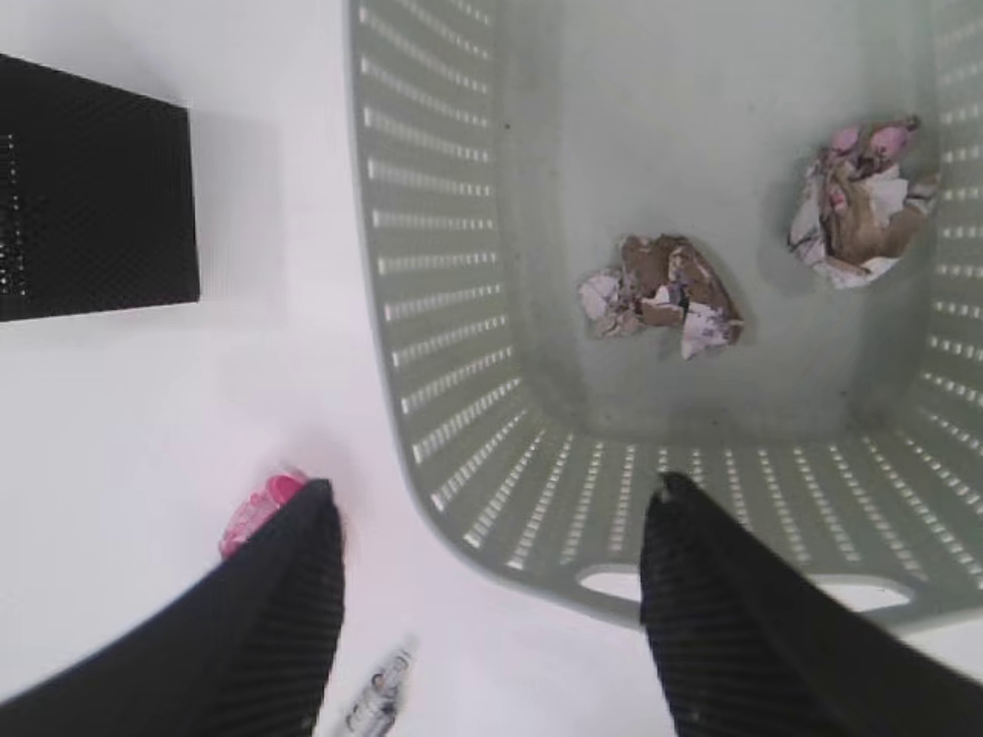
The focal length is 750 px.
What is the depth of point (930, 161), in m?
0.221
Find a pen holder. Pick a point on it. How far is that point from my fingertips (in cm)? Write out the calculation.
Where the fingertips would meet: at (487, 497), depth ≈ 12.1 cm
Pen holder: at (92, 191), depth ≈ 23.5 cm
Ahead = object depth − fingertip depth = 23.5 − 12.1 = 11.4 cm
Right of the fingertips ≈ -12.3 cm
Down from the fingertips ≈ -7.1 cm
Distance = √(ahead² + right² + down²) = √(11.4² + (-12.3)² + (-7.1)²) = 18.2 cm
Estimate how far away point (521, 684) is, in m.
0.272
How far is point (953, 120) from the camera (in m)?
0.213
